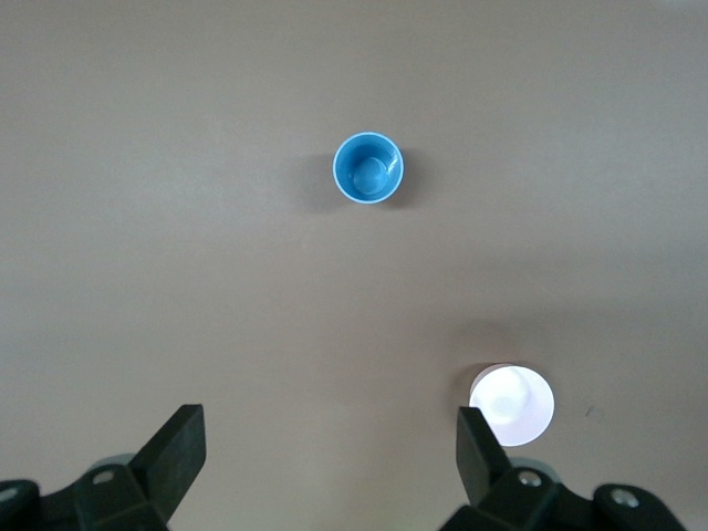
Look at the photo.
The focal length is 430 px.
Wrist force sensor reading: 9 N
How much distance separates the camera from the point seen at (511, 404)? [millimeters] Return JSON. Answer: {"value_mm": 639}
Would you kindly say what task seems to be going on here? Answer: The gripper may be getting ready to pick up or move one of the round containers, though the exact task isn't clear.
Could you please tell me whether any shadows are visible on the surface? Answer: Yes, there are soft shadows on the surface.
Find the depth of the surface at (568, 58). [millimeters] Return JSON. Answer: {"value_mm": 581}
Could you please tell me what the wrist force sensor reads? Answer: 9 N
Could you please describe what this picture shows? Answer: A blue cup and a round white cup-like object rest on a plain greyish surface, with two dark gripper fingers at the bottom of the view.
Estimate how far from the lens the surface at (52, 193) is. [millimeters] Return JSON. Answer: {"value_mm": 629}
